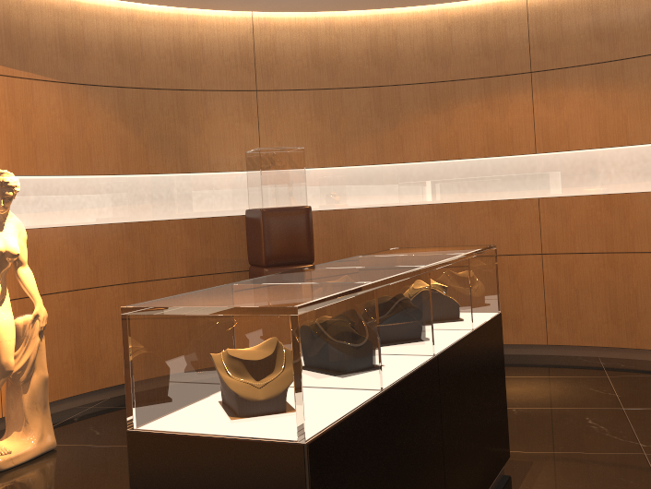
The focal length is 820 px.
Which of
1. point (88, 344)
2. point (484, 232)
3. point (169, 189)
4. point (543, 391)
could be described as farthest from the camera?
point (484, 232)

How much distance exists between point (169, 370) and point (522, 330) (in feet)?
18.7

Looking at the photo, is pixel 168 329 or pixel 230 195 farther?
pixel 230 195

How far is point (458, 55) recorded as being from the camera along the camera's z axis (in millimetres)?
7637

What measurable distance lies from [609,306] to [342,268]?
4472mm

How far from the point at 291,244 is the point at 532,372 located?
2276 mm

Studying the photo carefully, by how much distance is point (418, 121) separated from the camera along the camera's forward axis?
774 centimetres

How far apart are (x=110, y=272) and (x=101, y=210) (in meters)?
0.52

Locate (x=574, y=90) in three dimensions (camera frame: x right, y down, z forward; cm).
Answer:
(222, -137, 725)

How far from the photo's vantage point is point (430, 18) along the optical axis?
7668mm

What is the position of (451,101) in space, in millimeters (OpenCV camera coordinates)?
(1190, -1347, 7680)

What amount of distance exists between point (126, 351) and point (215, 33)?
5.39 m

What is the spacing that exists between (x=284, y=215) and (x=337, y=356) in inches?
171

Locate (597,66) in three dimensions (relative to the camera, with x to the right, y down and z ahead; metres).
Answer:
(2.38, -1.56, 7.13)

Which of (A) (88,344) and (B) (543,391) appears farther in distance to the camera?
(A) (88,344)

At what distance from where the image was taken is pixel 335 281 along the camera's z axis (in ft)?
9.51

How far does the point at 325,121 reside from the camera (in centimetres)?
772

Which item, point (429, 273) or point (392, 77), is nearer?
point (429, 273)

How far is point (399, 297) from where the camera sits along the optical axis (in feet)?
9.91

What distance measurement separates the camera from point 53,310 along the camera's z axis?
639cm

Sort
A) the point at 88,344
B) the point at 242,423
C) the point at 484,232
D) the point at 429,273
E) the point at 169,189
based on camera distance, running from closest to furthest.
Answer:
the point at 242,423, the point at 429,273, the point at 88,344, the point at 169,189, the point at 484,232

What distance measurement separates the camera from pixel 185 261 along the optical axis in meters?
7.27

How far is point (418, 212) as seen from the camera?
779cm
